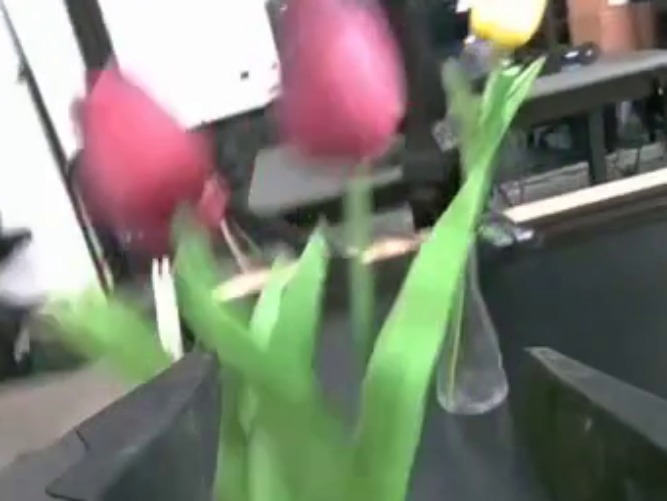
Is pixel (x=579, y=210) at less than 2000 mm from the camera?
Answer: Yes
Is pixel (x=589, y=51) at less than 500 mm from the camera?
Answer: No
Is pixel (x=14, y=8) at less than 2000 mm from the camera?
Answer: No
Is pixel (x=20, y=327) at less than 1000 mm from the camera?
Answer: Yes
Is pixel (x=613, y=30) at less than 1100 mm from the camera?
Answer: No
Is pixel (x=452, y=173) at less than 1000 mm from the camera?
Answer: Yes
